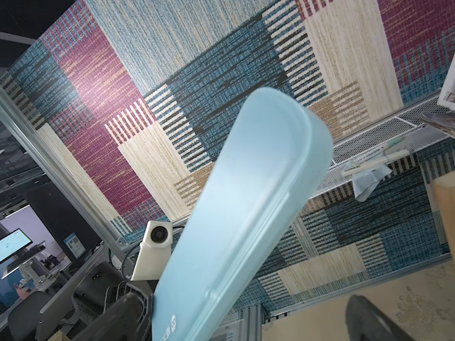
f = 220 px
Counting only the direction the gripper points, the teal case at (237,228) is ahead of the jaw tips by 4.4 cm.
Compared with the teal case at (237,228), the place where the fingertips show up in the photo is lower.
